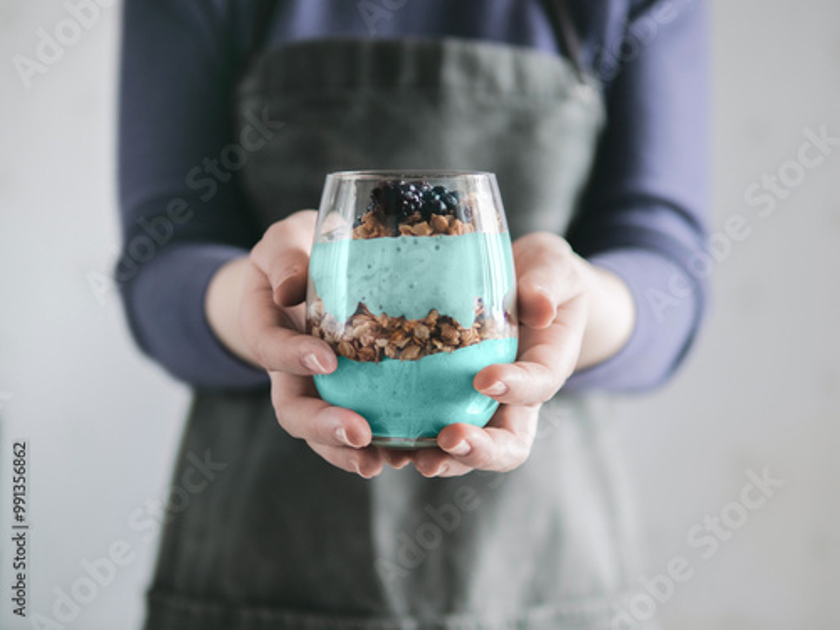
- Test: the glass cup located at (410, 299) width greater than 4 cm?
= yes
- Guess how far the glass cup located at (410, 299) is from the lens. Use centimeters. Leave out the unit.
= 54.9
